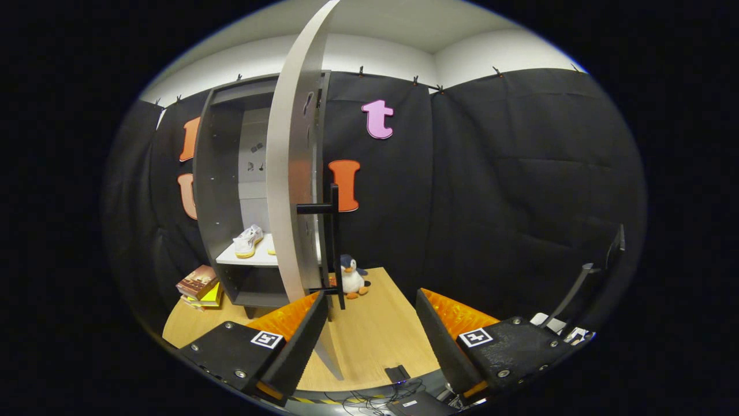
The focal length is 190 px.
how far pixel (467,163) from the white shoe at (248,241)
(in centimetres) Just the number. 108.4
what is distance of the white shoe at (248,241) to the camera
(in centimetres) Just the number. 48.4
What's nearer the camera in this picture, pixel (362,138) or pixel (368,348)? pixel (368,348)
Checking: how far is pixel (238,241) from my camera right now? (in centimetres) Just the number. 45.3
